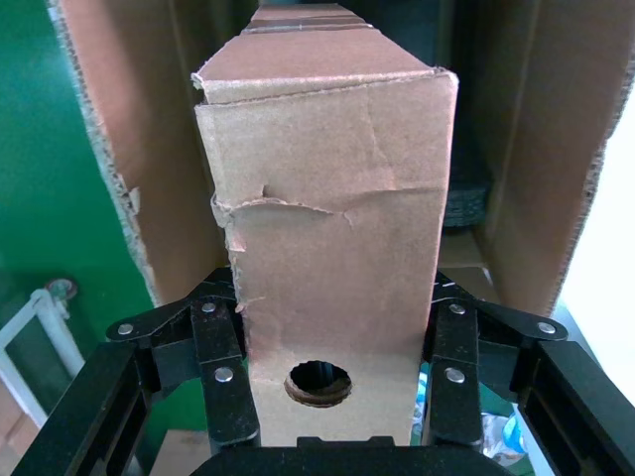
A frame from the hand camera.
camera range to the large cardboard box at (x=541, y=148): 0.3 meters
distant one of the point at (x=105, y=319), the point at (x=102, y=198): the point at (x=105, y=319)
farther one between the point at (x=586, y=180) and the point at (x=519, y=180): the point at (x=519, y=180)
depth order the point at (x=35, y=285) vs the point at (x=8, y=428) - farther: the point at (x=35, y=285)
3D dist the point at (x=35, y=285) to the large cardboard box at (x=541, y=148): 1.8 meters
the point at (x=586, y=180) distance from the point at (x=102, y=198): 1.3 meters
